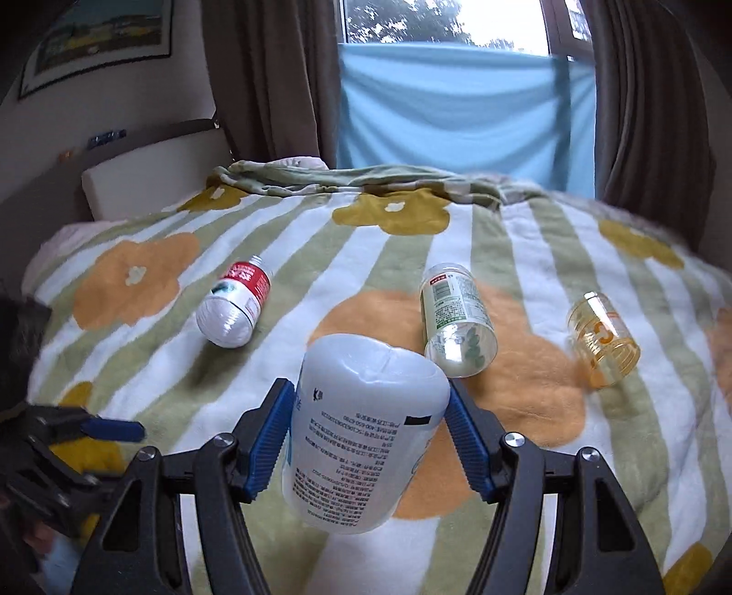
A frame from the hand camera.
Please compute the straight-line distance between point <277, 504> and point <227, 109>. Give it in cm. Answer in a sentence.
The distance from point <277, 504> to point <227, 109> is 136.0 centimetres.
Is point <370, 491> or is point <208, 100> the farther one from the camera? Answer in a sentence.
Checking point <370, 491> against point <208, 100>, the farther from the camera turns out to be point <208, 100>.
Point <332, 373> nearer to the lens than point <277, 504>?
yes
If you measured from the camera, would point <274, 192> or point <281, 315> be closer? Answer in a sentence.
Comparing how far point <274, 192> and point <281, 315> are from the camera, the nearer is point <281, 315>.
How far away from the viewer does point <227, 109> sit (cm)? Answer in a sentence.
Point <227, 109> is at a depth of 87.5 centimetres.
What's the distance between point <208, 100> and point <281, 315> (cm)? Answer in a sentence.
The real-world distance between point <208, 100> and point <281, 315> is approximately 129.3 centimetres.
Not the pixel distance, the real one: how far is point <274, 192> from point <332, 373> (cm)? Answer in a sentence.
distance from point <274, 192> to point <332, 373> is roughly 75.6 centimetres
